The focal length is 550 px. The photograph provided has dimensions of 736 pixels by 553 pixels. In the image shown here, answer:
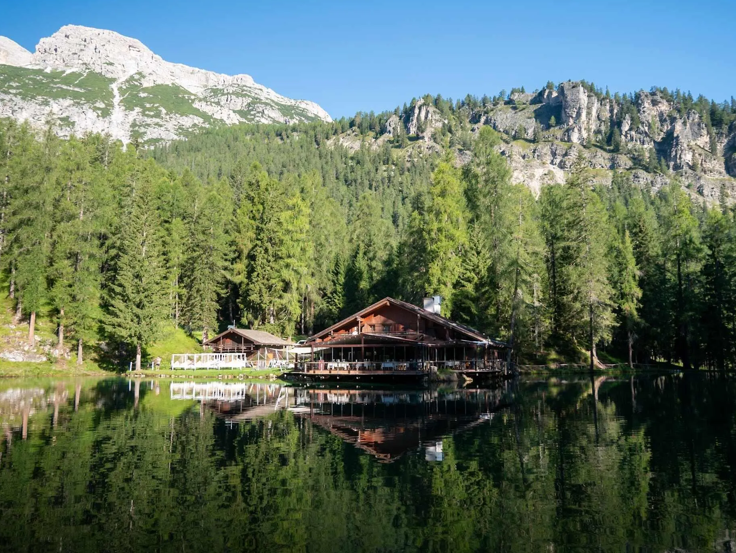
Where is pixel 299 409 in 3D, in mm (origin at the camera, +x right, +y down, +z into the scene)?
(-3134, 6090, 25353)

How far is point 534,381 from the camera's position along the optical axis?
45.0 meters

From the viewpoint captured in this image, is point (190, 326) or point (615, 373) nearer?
point (615, 373)

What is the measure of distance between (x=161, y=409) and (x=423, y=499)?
1780 cm

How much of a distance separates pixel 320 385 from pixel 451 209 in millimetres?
21163

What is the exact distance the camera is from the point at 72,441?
54.6 feet

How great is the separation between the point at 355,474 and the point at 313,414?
11301 millimetres

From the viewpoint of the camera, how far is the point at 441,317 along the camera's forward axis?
4434 cm

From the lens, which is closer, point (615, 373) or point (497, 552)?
point (497, 552)

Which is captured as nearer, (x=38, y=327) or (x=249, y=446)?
(x=249, y=446)

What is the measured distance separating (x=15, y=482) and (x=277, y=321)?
161ft

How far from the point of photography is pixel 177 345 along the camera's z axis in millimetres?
57376

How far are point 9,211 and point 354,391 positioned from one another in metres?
38.7

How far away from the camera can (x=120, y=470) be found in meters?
13.1

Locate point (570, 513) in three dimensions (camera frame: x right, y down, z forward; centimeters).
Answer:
(359, 421, 976)

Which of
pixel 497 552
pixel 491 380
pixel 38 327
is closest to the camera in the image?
pixel 497 552

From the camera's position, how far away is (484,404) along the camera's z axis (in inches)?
1096

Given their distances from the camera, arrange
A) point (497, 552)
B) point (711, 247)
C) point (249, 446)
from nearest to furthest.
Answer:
point (497, 552) → point (249, 446) → point (711, 247)

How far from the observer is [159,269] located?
5544cm

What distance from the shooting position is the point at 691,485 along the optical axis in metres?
11.4

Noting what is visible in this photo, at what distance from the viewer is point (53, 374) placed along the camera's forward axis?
45.7 metres

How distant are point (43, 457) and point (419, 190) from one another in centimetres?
6199

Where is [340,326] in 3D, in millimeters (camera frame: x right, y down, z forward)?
(-2321, 4338, 47845)
